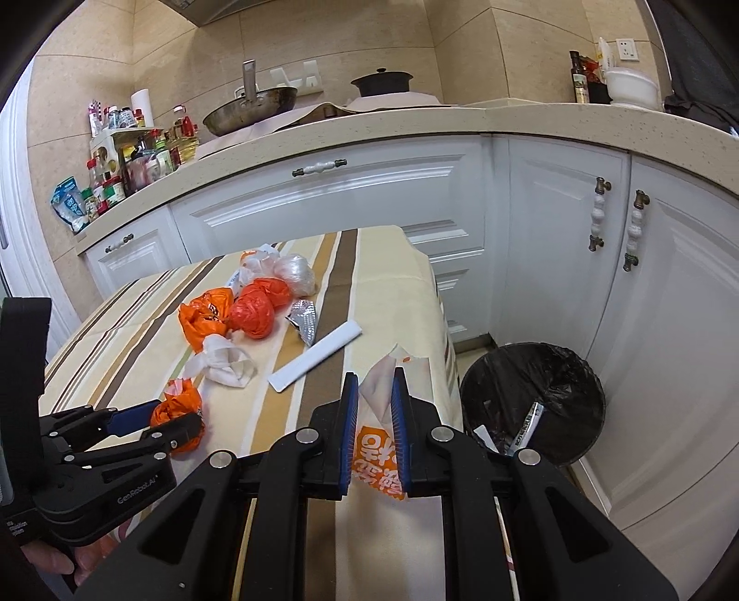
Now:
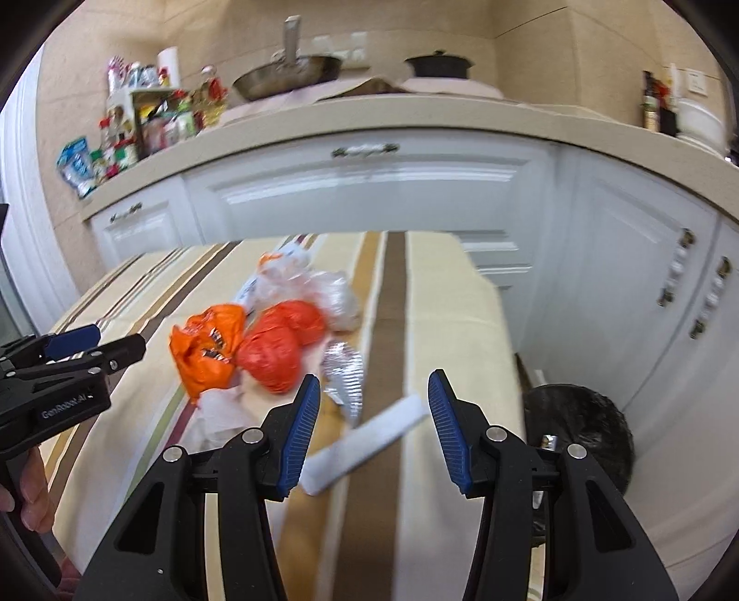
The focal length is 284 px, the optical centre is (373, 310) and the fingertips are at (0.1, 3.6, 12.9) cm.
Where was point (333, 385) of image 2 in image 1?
[295, 322]
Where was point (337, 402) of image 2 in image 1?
[299, 333]
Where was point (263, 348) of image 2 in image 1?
[246, 303]
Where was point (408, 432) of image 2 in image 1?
[348, 343]
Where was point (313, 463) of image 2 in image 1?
[281, 372]
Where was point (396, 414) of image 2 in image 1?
[339, 332]
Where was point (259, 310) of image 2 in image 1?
[242, 287]
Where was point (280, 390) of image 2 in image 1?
[259, 334]
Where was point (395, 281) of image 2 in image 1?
[346, 262]
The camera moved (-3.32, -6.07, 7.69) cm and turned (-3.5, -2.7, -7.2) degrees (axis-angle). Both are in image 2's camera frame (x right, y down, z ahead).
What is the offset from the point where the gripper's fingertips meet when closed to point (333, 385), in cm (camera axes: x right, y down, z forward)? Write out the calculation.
Same point in image 1: (295, 322)
Lens distortion: small
Without the rotation = (295, 322) rotated by (3.5, 2.7, 7.2) degrees = (309, 296)
Parallax in y = 296 - 385 = -89 px
Pixels from centre = 296 - 310 = -14 px
Depth = (focal length * move down - pixels from centre * move ahead) / parallax = (284 * (-6.07) - (-14) * 7.69) / (-89) = (-1723.88 - (-107.66)) / (-89) = -1616.22 / (-89) = 18.2 cm
Right of the camera = (x - centre x) * depth / focal length = (333 - 373) * 18.2 / 284 = -2.6 cm
Down from the camera = (y - centre y) * depth / focal length = (385 - 310) * 18.2 / 284 = 4.8 cm
From the fingertips = (right, down, depth) - fingertips = (-2.6, 4.8, 18.2) - (0.1, 3.6, 12.9) = (-2.7, 1.2, 5.3) cm
Would the fingertips close on that exact spot? no
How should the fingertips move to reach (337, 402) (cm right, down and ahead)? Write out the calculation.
Same point in image 1: (299, 333)
Lens distortion: small
Without the rotation = (299, 333) rotated by (3.5, 2.7, 7.2) degrees = (312, 307)
Parallax in y = 307 - 402 = -95 px
Pixels from centre = 307 - 310 = -3 px
Depth = (focal length * move down - pixels from centre * move ahead) / parallax = (284 * (-6.07) - (-3) * 7.69) / (-95) = (-1723.88 - (-23.07)) / (-95) = -1700.81 / (-95) = 17.9 cm
Right of the camera ≈ -2.4 cm
Down from the camera ≈ 6.1 cm
From the fingertips = (right, down, depth) - fingertips = (-2.4, 6.1, 17.9) - (0.1, 3.6, 12.9) = (-2.5, 2.5, 5.0) cm
Would the fingertips close on that exact spot? no
